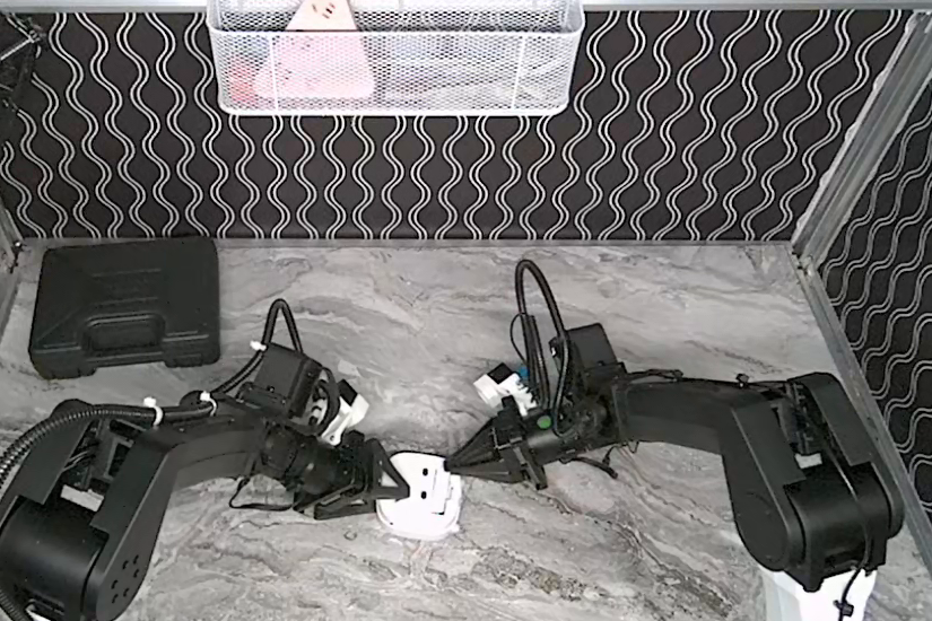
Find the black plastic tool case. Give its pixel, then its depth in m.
(95, 305), 1.092 m
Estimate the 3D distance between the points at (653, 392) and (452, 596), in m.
0.323
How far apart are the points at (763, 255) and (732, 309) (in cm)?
13.5
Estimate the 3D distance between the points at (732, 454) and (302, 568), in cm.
49.7
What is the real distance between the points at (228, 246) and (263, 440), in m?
0.557
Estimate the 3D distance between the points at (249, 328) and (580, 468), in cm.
46.6
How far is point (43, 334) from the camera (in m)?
1.048
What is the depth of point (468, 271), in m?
1.208
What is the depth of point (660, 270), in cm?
120.3
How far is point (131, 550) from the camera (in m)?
0.536
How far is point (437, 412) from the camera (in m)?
1.050
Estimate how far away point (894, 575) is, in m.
0.916
